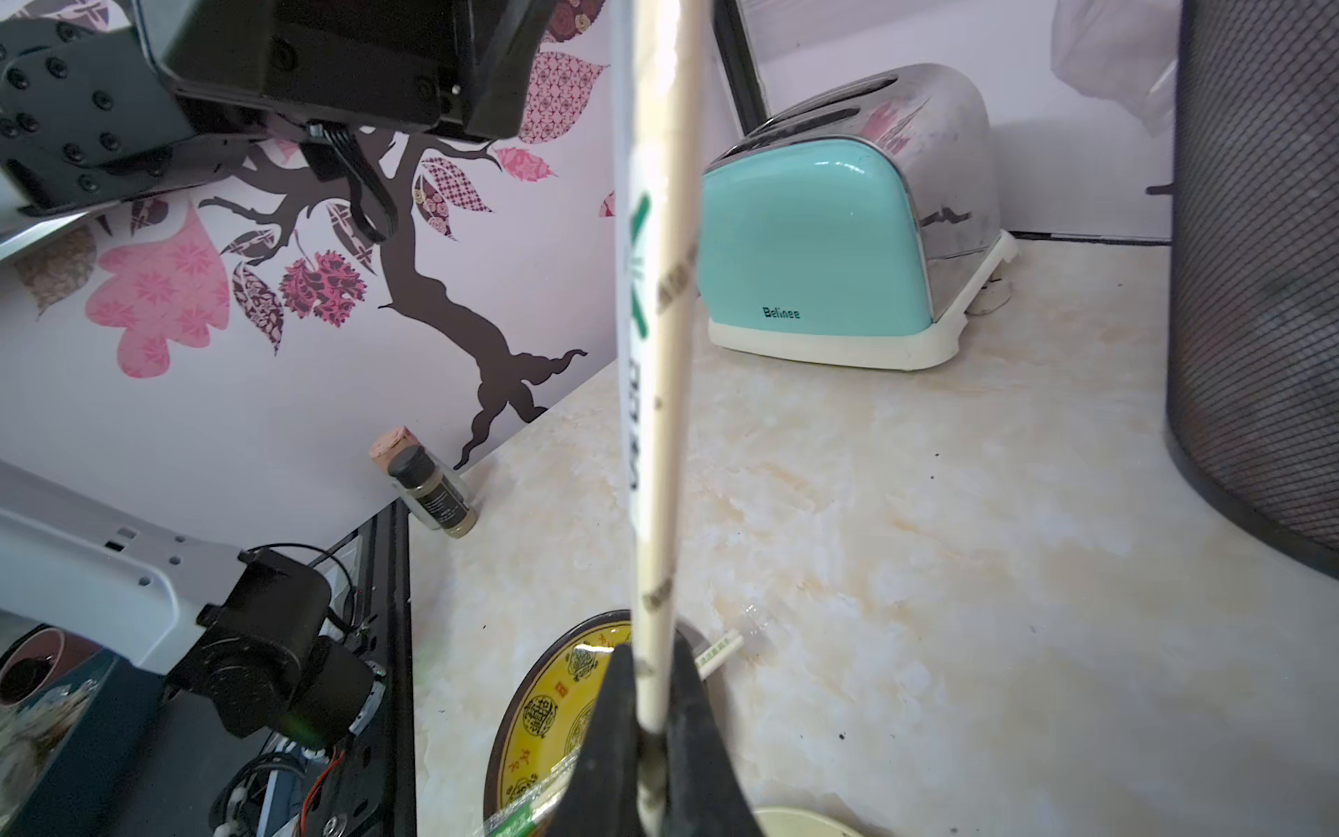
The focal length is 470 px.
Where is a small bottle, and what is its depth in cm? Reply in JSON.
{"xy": [415, 472], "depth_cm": 49.4}
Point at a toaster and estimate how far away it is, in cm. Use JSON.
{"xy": [853, 248], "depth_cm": 36.7}
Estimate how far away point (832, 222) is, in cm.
36.5
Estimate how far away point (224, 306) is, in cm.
53.0
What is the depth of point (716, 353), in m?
0.591
